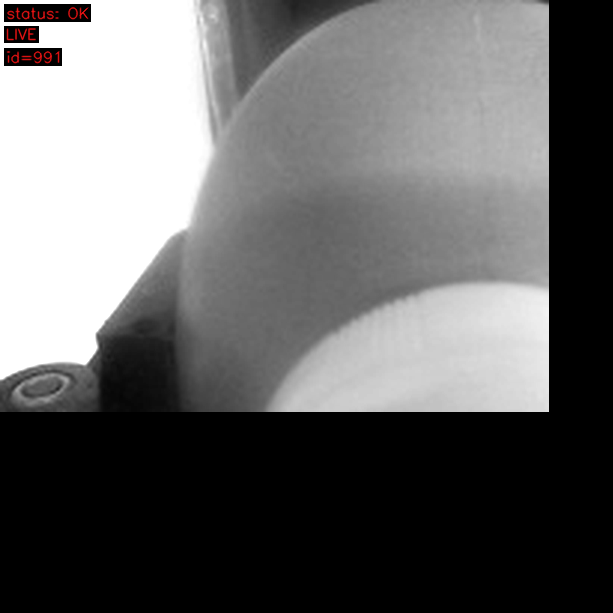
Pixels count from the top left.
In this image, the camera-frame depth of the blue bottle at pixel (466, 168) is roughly 76 mm.
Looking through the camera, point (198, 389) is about 88 mm away.
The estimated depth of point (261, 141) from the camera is 88 mm.
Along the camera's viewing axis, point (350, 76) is 85 mm out.
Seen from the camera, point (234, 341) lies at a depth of 84 mm.
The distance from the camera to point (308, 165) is 82 mm.
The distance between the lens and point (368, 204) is 77 mm.
